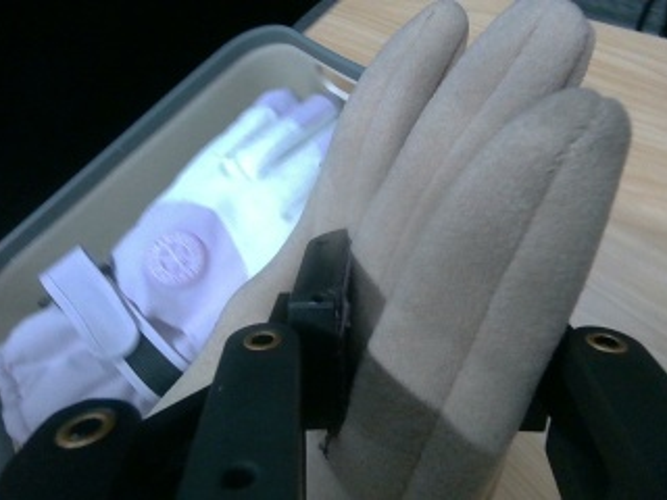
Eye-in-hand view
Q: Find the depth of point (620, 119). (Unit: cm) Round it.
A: 6 cm
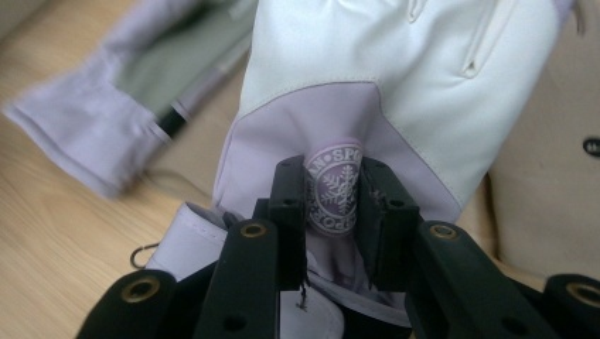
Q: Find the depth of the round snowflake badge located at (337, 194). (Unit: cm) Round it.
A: 9 cm
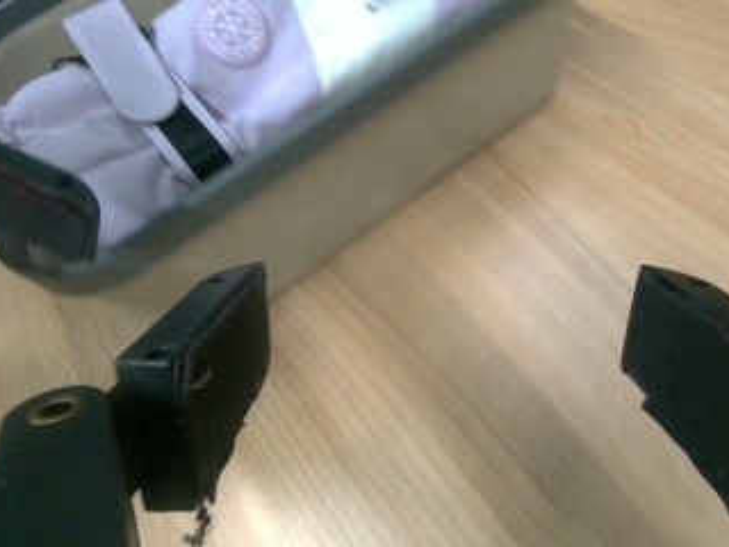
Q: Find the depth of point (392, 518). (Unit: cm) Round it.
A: 19 cm
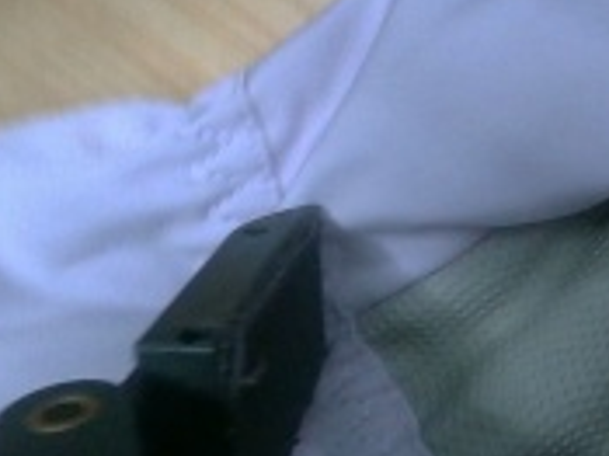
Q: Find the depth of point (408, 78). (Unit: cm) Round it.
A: 10 cm
